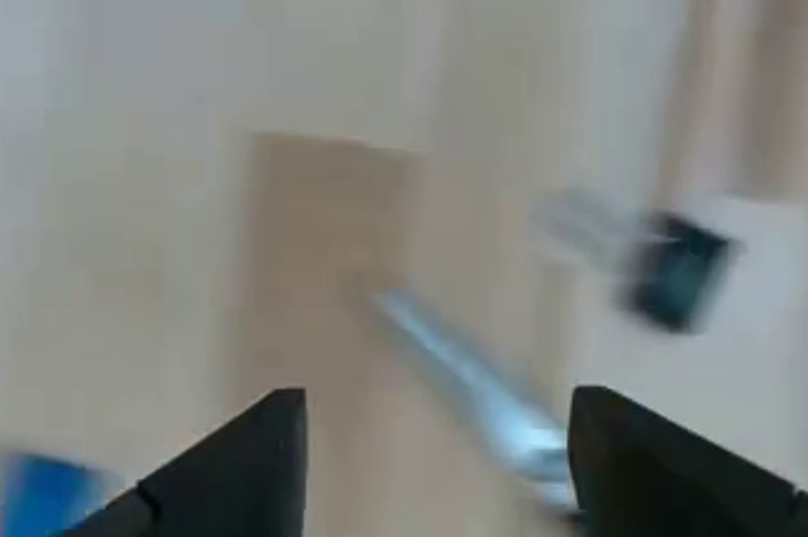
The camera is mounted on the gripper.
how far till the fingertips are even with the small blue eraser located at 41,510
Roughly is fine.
0.08 m

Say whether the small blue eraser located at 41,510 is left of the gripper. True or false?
True

